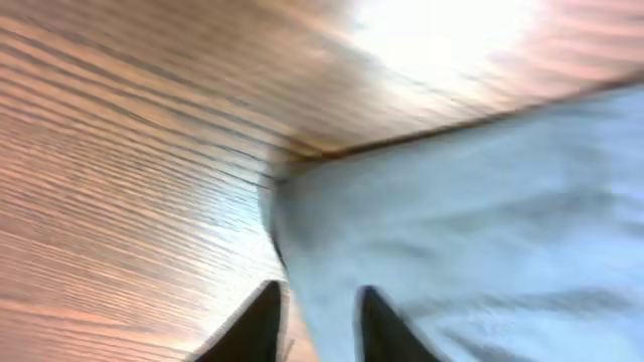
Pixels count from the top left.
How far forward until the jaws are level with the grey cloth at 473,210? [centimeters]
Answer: The grey cloth at 473,210 is 6.6 centimeters ahead.
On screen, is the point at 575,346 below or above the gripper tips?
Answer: The point at 575,346 appears below the gripper tips in the camera image.
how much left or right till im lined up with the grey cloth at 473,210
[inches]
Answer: Estimate: 2.9 inches to the right.
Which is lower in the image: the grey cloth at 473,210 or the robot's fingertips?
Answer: In the image, the robot's fingertips appear lower than the grey cloth at 473,210.
